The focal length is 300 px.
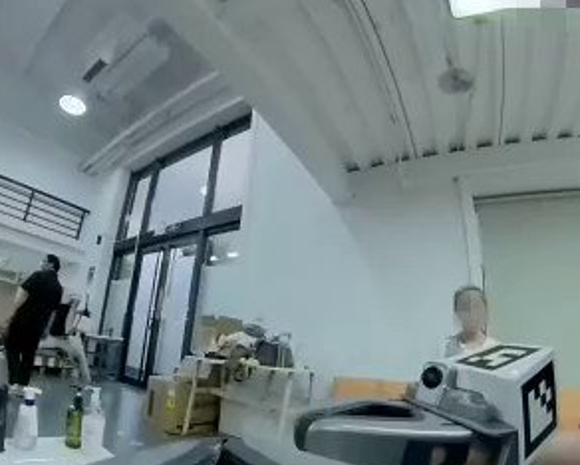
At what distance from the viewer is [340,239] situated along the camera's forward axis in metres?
2.792

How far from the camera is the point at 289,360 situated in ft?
6.605

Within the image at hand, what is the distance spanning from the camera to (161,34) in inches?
152.48

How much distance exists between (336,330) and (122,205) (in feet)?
16.058

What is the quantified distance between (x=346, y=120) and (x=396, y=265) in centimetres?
119.2

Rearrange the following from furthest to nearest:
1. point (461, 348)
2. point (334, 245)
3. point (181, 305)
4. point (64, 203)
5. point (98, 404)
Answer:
point (64, 203)
point (181, 305)
point (334, 245)
point (461, 348)
point (98, 404)

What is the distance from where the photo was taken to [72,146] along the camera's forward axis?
524.2cm

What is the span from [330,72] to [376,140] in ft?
2.564

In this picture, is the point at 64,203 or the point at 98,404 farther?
the point at 64,203

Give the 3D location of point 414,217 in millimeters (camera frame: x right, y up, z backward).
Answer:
(1037, 142, -2553)

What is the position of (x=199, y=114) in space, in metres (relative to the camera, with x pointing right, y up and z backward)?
(-1.362, 1.933, -4.608)

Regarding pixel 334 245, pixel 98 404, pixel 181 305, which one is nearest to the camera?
pixel 98 404

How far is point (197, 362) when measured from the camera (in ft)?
7.873

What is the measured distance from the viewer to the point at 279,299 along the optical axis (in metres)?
2.860

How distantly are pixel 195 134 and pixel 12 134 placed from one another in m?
3.668

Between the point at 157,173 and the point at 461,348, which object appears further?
the point at 157,173

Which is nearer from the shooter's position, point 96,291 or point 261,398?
point 261,398

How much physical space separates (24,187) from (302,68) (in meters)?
5.548

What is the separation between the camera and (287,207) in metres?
3.215

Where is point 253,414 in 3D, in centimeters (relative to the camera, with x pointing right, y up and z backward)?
(-25.9, -153.8, -224.3)

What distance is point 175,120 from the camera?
4907 millimetres

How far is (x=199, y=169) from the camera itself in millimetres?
4680

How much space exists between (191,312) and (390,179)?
9.230 feet
